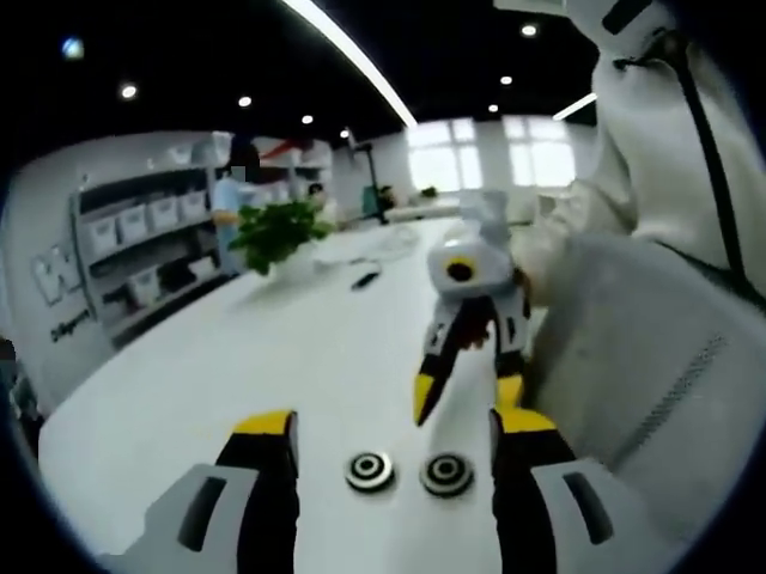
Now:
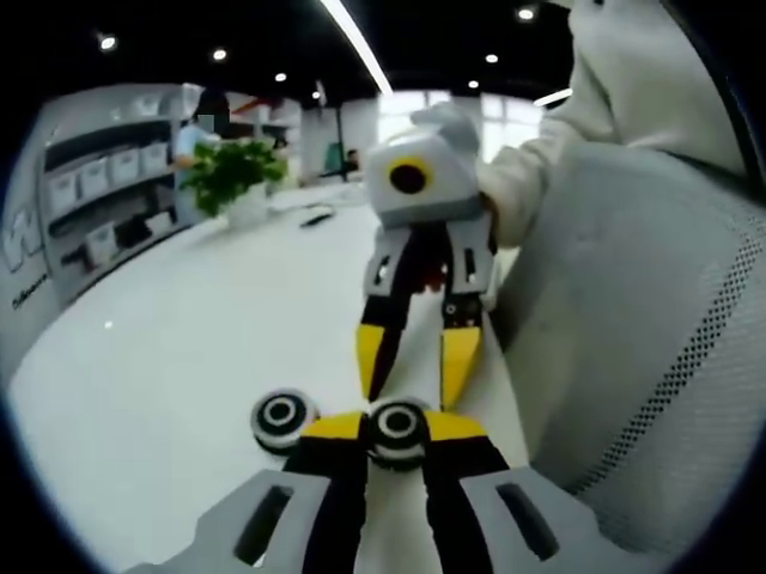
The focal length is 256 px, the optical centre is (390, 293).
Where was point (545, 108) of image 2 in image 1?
[565, 122]
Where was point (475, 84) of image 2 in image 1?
[495, 107]
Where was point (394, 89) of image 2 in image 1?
[418, 121]
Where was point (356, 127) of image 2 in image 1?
[387, 164]
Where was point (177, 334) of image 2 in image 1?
[257, 398]
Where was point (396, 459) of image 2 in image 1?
[443, 491]
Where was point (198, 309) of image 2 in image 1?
[272, 374]
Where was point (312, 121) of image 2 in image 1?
[344, 161]
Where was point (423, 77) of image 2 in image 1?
[444, 106]
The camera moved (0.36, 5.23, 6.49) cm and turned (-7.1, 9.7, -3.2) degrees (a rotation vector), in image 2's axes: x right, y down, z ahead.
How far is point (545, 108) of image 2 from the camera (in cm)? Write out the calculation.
Match in image 1: (565, 122)
Lens distortion: too large to triangulate
Depth ≈ 339.7 cm
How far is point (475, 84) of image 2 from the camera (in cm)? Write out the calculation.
Match in image 1: (495, 107)
Lens distortion: too large to triangulate
Depth ≈ 341.2 cm
